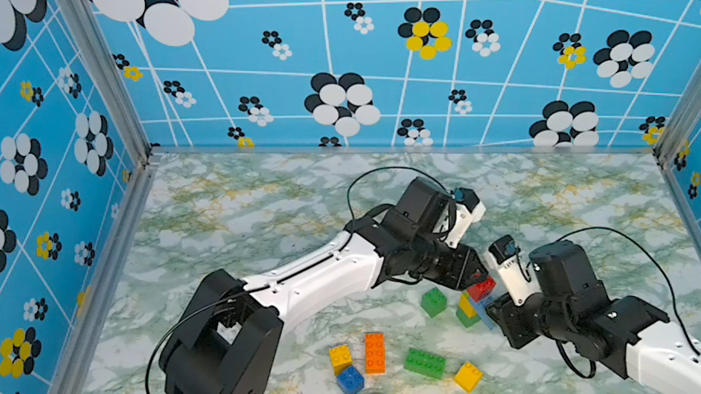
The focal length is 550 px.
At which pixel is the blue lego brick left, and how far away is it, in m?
(351, 381), 0.862 m
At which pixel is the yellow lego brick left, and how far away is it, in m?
(340, 357), 0.888 m
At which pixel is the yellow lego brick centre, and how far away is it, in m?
(467, 378), 0.885 m
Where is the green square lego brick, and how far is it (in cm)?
(434, 302), 95.4 cm
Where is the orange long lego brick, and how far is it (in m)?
(375, 346), 0.923 m
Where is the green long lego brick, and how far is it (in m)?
(417, 361), 0.901 m
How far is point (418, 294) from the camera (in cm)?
98.9
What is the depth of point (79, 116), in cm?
103.7
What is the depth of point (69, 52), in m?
1.00
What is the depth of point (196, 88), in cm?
114.5
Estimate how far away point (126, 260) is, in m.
1.06
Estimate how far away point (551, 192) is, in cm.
115.0
